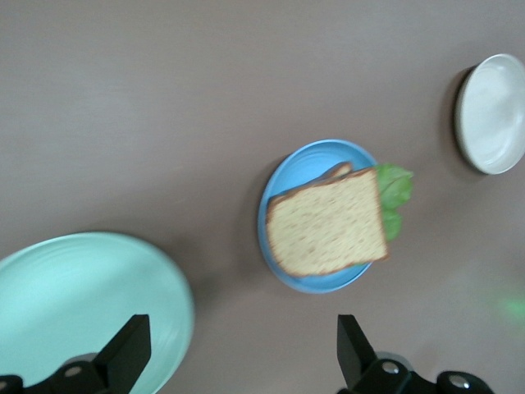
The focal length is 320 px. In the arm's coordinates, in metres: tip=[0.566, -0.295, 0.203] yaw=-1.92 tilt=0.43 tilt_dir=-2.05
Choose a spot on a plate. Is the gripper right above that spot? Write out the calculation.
Plate: at (71, 289)
Going straight down, the gripper lands at: (178, 233)
Offset right in the picture ~ -0.107 m
Offset up in the picture ~ -0.042 m
Picture right, in the arm's axes = (cos(yaw), sin(yaw)) = (cos(-1.92), sin(-1.92)) = (-0.342, -0.940)
Picture up, in the arm's axes = (-sin(yaw), cos(yaw)) = (0.940, -0.342)
Move = offset right * picture right + offset up * picture up = -0.107 * (-0.342, -0.940) + (-0.042) * (0.940, -0.342) = (-0.003, 0.115) m
New position = tip + move = (0.566, -0.295) + (-0.003, 0.115) = (0.563, -0.180) m
Length of the move = sqrt((-0.003)**2 + 0.115**2) = 0.115 m
Lined up (within 0.02 m)? 0.115 >= 0.02, so no
